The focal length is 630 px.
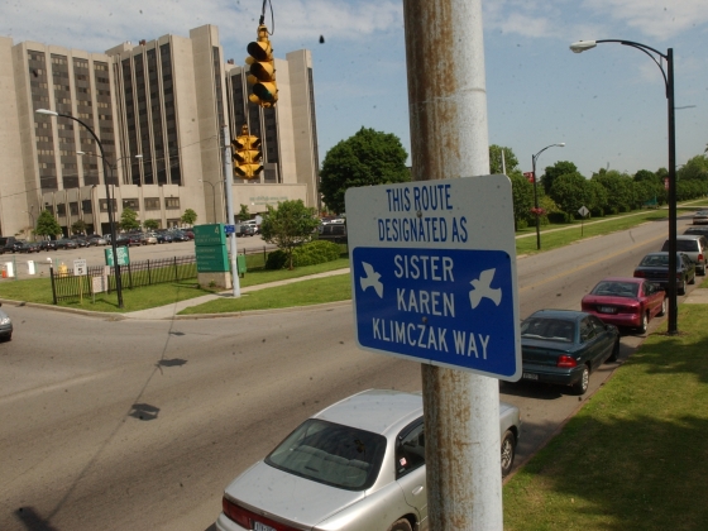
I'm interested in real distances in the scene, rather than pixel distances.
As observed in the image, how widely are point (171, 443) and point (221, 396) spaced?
2.39 m

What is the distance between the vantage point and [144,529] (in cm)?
667

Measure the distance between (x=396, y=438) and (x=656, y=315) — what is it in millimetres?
14570

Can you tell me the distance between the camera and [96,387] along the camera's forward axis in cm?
1284

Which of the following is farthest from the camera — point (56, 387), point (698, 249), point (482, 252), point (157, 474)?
point (698, 249)

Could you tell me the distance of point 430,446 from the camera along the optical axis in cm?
246

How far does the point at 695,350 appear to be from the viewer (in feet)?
43.0

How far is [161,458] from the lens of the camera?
28.4ft

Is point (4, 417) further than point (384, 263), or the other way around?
point (4, 417)

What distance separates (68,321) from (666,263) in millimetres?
20978

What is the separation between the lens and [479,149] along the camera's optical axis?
238 cm

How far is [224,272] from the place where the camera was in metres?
27.6

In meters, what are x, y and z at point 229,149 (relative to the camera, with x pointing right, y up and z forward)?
(-4.78, 4.44, 24.28)

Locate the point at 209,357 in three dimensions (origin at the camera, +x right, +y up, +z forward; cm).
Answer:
(-347, -220, 1518)

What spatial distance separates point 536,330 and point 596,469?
4738 millimetres

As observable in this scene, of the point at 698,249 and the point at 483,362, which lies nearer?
the point at 483,362

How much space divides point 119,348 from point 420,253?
52.2ft

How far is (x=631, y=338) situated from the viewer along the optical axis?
15702 mm

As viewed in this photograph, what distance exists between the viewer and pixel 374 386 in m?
11.8

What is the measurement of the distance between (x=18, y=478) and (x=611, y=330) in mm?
10842

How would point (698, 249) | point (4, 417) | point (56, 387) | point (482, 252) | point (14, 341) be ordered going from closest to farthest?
point (482, 252)
point (4, 417)
point (56, 387)
point (14, 341)
point (698, 249)

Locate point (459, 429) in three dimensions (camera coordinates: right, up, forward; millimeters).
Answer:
(401, -621, 2384)

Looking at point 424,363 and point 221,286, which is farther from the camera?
point 221,286
